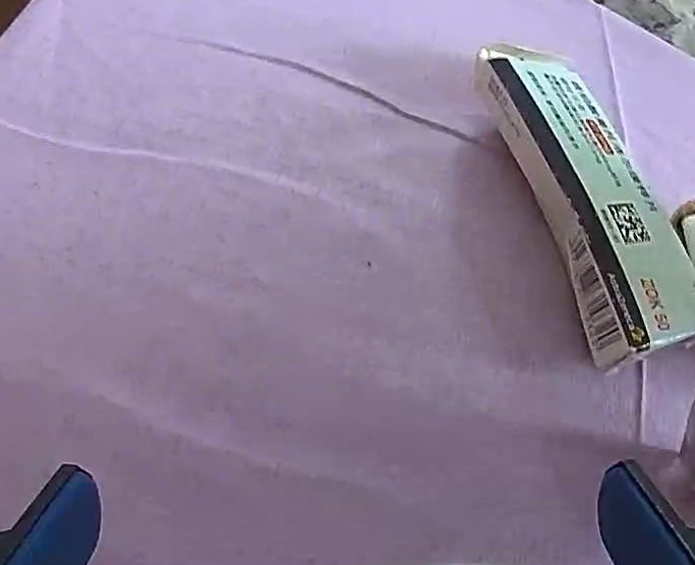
How far into the scene is the surface at (462, 523), counting from the camera? No need to be exact.
=> 140 millimetres
Which one is more distant from the lens: the surface at (359, 158) or the surface at (71, 334)?
=> the surface at (359, 158)
Could you estimate how far the medicine box at (584, 204) is from the camera? No need to be exact.
=> 168 millimetres
Identify the one closer to the camera: the surface at (383, 145) or the surface at (13, 403).
=> the surface at (13, 403)
